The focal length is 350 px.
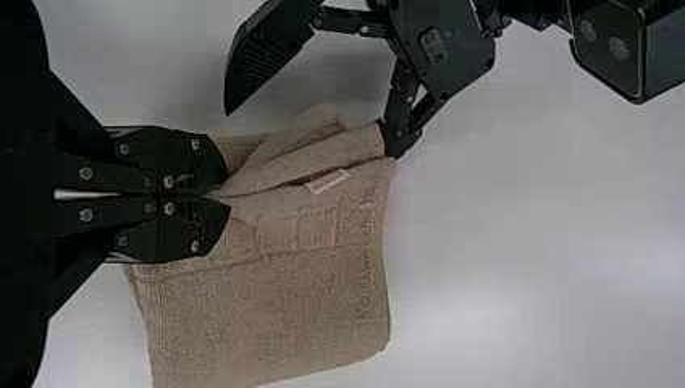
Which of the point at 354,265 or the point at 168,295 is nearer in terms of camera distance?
the point at 168,295

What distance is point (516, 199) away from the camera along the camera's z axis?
35.8cm

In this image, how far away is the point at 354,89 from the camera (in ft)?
0.941

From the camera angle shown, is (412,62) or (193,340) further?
(193,340)

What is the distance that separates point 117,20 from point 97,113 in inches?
2.51

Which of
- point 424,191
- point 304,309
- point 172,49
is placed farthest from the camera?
point 424,191

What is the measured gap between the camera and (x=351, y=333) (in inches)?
11.51

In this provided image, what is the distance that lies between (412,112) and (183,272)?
20.1 cm

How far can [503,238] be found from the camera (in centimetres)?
36.4

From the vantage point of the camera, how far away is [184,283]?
253 millimetres

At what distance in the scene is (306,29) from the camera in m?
0.199

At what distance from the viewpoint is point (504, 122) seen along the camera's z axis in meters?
0.336

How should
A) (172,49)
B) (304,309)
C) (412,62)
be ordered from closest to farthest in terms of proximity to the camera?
(412,62), (172,49), (304,309)

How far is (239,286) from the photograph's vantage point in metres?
0.266

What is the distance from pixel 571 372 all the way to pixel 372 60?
45.1 centimetres

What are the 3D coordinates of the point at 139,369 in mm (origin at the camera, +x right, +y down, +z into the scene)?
(-169, 144, 282)

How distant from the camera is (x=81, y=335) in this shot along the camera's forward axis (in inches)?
10.39

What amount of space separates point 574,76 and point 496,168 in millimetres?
123

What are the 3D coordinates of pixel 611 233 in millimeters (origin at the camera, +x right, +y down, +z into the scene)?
(311, 48, 410)

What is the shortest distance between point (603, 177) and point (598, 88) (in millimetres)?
98

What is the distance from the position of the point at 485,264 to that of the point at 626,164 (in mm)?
205

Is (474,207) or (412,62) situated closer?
(412,62)

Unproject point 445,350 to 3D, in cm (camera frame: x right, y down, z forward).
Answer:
(10.3, 16.7, 37.1)
